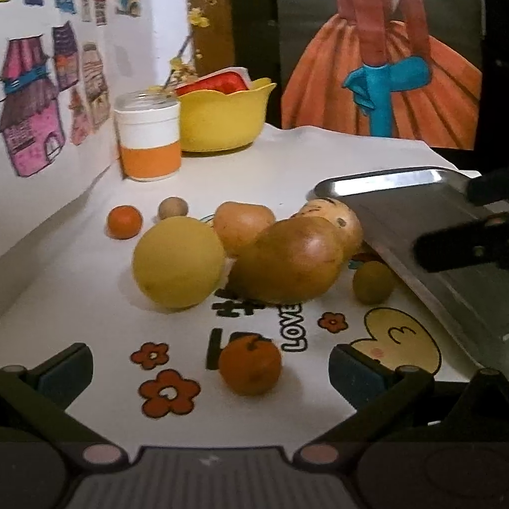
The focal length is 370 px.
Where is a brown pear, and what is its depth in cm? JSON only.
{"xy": [294, 260], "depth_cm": 20.5}
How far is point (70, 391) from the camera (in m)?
0.112
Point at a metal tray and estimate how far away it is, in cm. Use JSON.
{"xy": [508, 330], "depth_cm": 18.0}
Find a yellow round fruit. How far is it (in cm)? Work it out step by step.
Pixel: (178, 258)
Edge pixels: (141, 291), (216, 234)
Apparent size = √((216 - 141)² + (291 - 234)²) = 94 px
Physical size ≈ 5.7 cm
Distance from the camera = focal length · physical size / apparent size = 370 · 5.7 / 94 = 22.4 cm
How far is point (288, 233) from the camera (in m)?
0.210
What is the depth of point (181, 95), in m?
0.509
